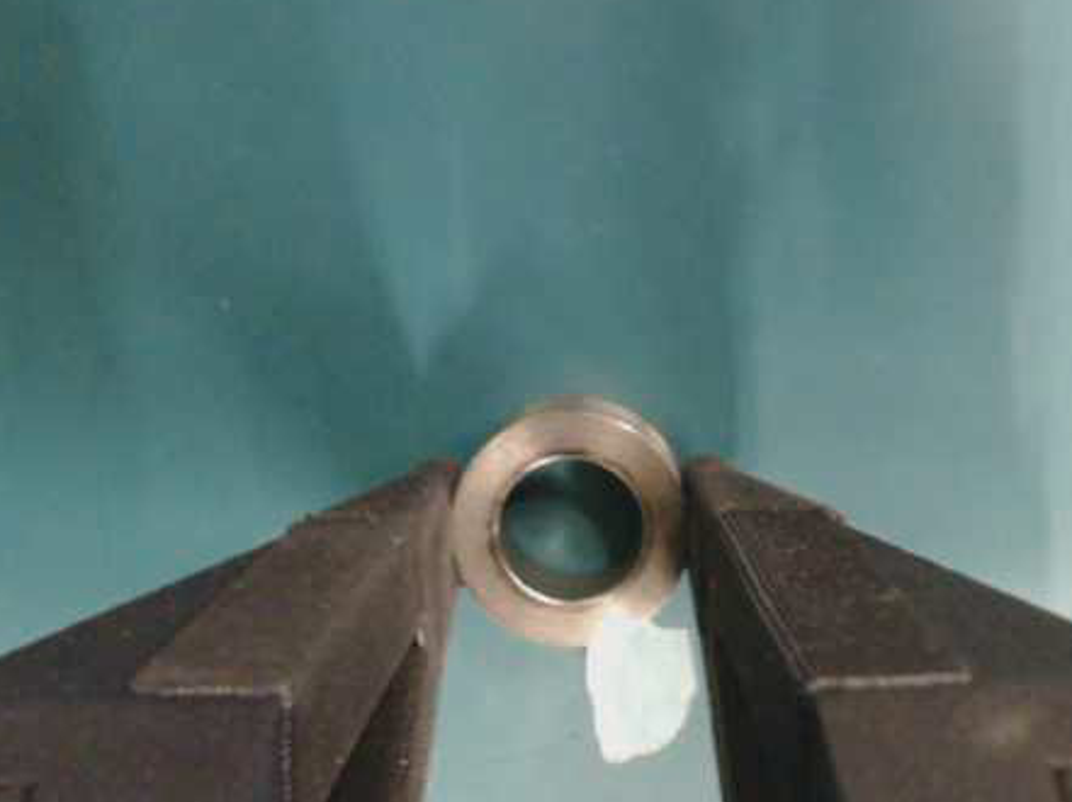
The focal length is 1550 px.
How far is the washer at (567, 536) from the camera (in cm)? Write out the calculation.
Physical size ≈ 2.6 cm
Opposite edges: (567, 397), (567, 645)
Size in pixels = 645 - 397 = 248 px
Distance = focal length × physical size / size in pixels = 1550 × 2.6 / 248 = 16.2 cm
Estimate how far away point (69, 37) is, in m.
0.145
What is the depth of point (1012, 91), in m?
0.144
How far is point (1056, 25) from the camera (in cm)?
14.2
